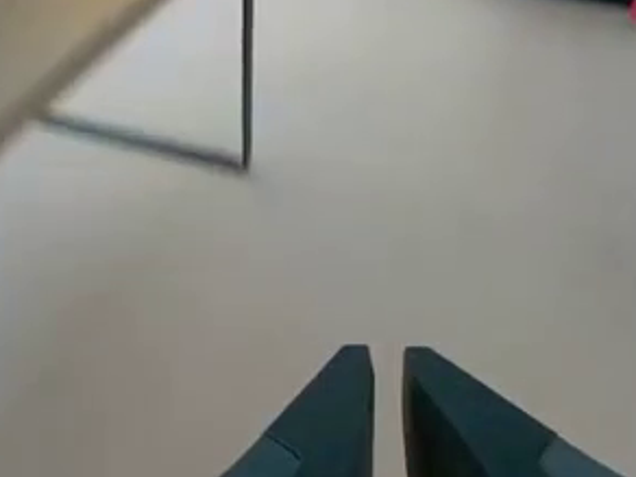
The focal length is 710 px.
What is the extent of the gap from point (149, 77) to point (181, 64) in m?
0.03

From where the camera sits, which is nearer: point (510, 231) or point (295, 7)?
point (510, 231)

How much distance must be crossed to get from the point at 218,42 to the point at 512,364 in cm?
35.8

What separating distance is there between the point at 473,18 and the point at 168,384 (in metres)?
0.44

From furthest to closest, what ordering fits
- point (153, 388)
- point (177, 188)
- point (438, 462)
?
point (177, 188) > point (153, 388) > point (438, 462)

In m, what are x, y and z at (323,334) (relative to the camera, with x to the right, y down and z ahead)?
(0.003, 0.048, 0.350)

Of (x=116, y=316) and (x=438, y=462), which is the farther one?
(x=116, y=316)

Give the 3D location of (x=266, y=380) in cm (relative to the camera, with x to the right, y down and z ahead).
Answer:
(-2.4, 6.6, 32.9)

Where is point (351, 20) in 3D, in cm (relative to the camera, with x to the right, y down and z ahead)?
(2.9, -18.5, 60.3)

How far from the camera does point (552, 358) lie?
1.130 feet

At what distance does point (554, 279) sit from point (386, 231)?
0.10 metres

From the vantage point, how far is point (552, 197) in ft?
1.44

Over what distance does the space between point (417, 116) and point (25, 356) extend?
30.1 cm

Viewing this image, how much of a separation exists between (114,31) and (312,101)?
25.8cm

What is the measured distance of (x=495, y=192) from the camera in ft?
1.44

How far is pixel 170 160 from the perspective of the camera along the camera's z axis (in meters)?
0.45

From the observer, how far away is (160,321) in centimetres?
35.3

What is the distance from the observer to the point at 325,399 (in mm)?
83

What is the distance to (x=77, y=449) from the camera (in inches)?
11.78

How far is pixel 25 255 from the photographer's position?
1.260 ft

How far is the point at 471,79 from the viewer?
54.0 centimetres

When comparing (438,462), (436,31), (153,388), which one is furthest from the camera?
(436,31)
